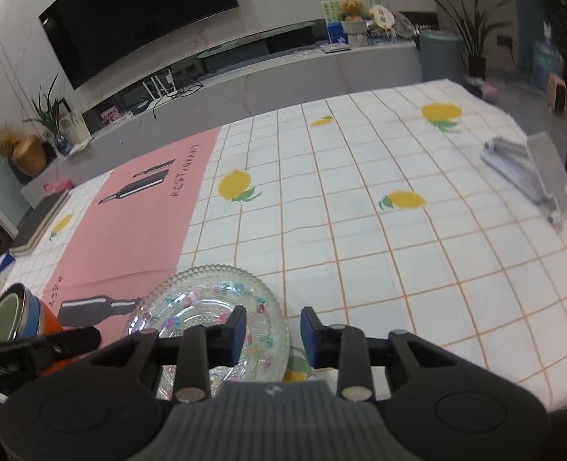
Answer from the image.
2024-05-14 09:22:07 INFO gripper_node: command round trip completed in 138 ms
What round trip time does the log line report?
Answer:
138 ms
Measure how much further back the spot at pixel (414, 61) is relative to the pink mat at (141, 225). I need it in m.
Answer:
0.863 meters
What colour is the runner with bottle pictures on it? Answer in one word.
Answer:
Pink
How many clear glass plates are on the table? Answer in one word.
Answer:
One
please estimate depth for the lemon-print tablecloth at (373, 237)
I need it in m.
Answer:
0.258 meters
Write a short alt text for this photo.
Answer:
Glass plate on a patterned tablecloth
